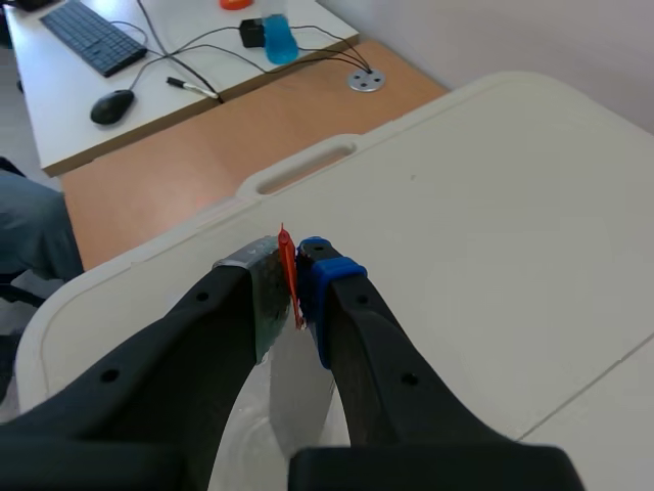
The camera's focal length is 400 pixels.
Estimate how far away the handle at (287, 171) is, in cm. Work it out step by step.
Actual span ≈ 12.8 cm
Opposite edges: (237, 197), (359, 136)
Apparent span = √((359 − 237)² + (197 − 136)²) = 136 px
Distance from the camera = focal length × actual span / apparent span = 400 × 12.8 / 136 = 37.6 cm
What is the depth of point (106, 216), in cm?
65.1
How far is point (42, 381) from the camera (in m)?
0.277
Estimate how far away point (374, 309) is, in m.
0.088
